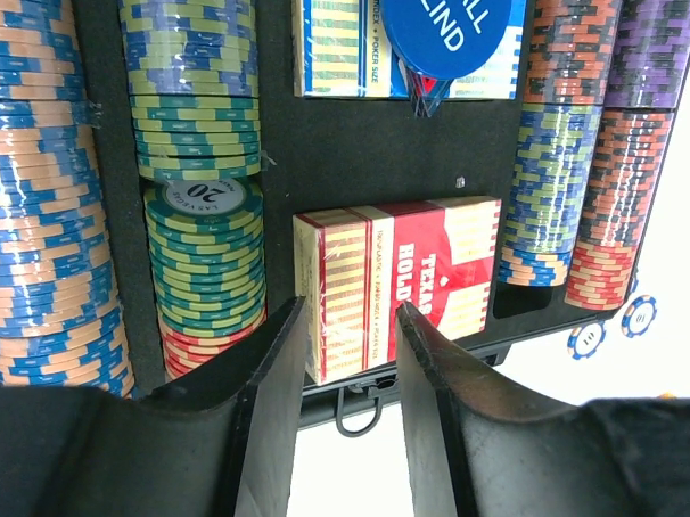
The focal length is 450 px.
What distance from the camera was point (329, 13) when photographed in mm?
141

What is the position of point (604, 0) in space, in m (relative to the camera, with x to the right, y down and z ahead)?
(0.101, -0.101, 0.171)

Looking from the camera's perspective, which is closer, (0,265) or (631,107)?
(0,265)

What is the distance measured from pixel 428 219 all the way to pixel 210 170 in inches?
3.39

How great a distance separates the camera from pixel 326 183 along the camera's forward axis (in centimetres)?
16.8

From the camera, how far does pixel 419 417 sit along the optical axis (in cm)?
9.4

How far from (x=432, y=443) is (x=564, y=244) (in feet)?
0.52

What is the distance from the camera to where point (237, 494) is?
0.221ft

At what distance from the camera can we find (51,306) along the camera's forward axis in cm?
13.1

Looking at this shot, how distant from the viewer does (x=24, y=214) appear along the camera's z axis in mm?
120

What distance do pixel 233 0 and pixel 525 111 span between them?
5.08 inches

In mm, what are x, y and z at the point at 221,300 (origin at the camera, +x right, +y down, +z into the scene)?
(-42, 14, 152)

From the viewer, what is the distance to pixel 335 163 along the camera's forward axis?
0.548ft

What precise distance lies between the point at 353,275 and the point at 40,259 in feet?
0.33

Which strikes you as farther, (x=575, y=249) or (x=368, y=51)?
(x=575, y=249)

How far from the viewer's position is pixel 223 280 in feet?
0.49

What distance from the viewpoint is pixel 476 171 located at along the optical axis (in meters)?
0.19

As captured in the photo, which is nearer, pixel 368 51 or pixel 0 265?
pixel 0 265

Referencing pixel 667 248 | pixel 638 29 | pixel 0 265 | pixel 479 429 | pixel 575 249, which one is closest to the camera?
pixel 479 429

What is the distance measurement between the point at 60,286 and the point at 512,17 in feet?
0.60

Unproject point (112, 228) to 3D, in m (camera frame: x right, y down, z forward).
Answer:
(-0.076, -0.010, 0.145)

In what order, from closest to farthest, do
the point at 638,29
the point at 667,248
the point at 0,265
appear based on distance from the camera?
1. the point at 0,265
2. the point at 638,29
3. the point at 667,248

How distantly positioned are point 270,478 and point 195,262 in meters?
0.08
